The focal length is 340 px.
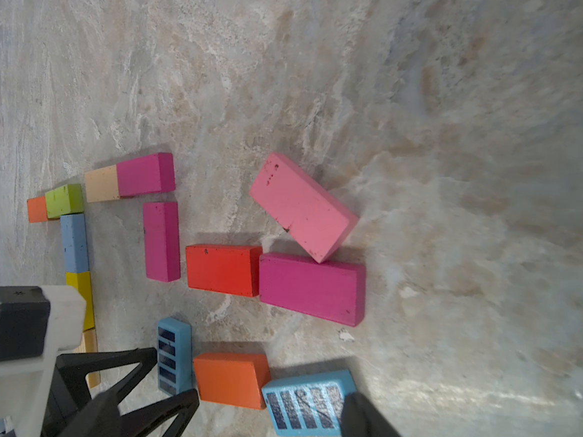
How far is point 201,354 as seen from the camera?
0.266 metres

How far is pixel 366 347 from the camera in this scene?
0.652 feet

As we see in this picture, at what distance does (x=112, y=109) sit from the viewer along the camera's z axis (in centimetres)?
30.2

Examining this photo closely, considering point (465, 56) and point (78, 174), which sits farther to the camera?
point (78, 174)

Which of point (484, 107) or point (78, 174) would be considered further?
point (78, 174)

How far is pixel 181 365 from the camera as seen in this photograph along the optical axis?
0.261m

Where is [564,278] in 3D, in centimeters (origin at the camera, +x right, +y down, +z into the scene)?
(10.7, 2.3, 15.6)

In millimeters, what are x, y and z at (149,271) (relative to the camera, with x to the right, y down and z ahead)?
(-123, 42, 269)

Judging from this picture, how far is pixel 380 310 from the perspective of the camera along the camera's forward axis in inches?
7.60

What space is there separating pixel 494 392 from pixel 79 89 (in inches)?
16.19

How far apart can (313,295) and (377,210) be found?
56mm

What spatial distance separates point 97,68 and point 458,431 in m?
0.387

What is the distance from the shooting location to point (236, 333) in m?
0.246

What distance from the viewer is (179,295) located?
0.899ft

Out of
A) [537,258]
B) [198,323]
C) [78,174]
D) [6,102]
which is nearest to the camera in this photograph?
[537,258]

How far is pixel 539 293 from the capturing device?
161mm

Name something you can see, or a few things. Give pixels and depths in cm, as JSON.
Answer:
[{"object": "tan block", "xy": [100, 183], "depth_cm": 29.6}, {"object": "orange block", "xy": [37, 209], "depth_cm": 37.6}]

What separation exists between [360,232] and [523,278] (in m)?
0.071
